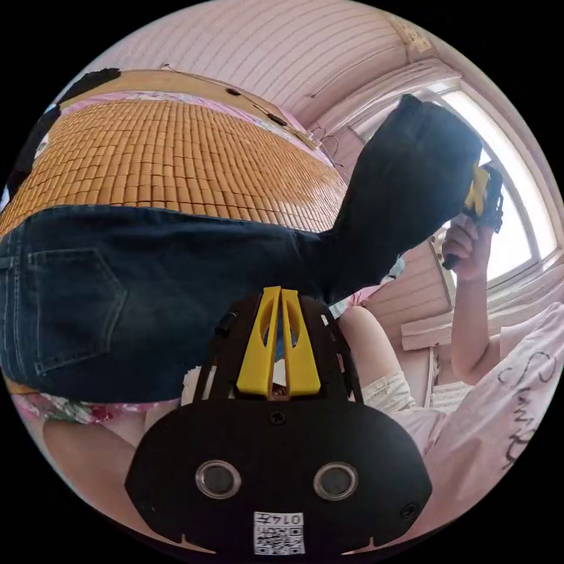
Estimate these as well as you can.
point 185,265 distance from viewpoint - 20.2 cm
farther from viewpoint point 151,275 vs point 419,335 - point 419,335
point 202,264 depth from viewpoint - 21.9 cm
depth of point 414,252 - 131.8 cm
